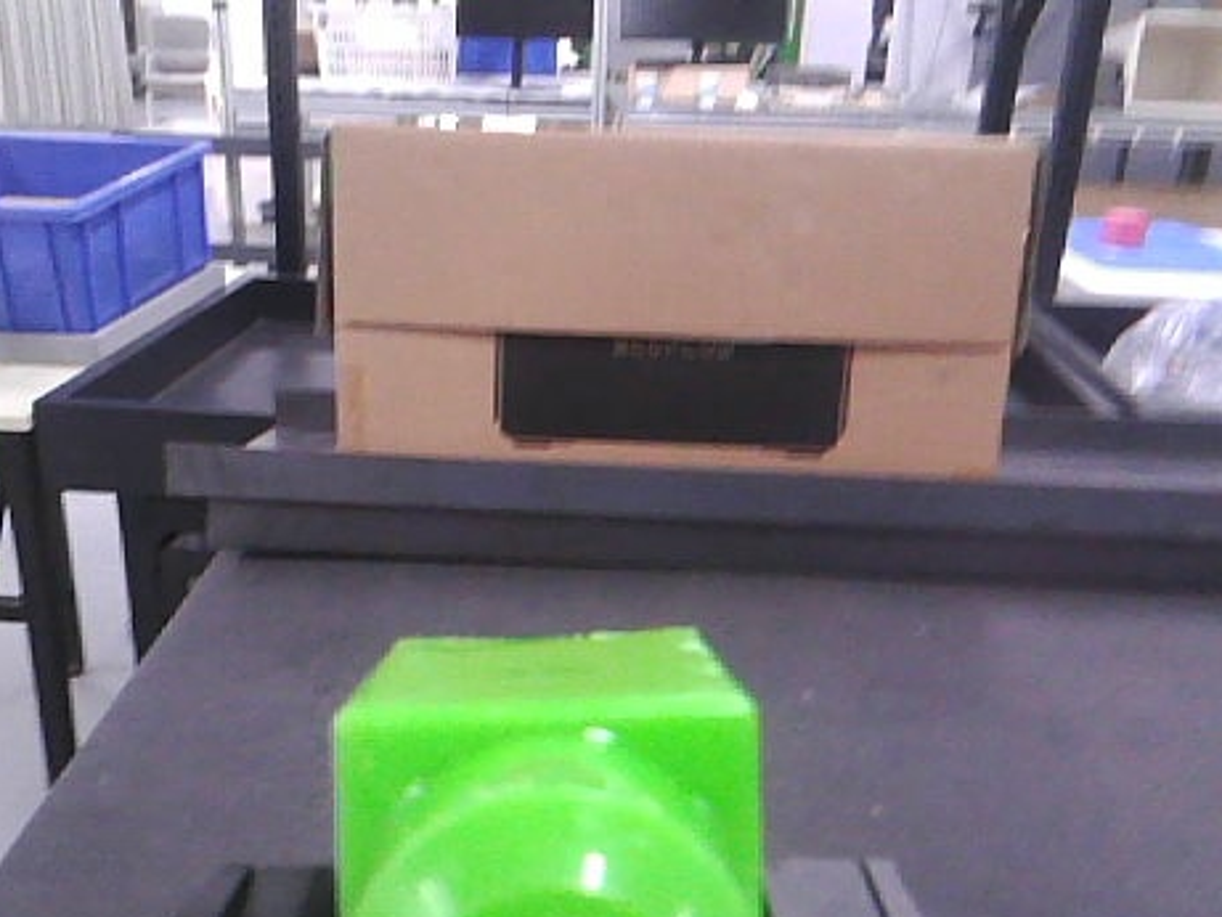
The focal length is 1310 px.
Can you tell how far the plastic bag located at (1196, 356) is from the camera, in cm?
156.7 cm
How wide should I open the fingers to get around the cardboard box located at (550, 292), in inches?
8.4 in
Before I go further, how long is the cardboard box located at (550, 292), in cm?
45.0 cm
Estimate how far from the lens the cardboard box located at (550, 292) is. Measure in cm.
86.9 cm
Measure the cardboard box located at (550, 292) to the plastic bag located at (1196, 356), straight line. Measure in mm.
1048 mm
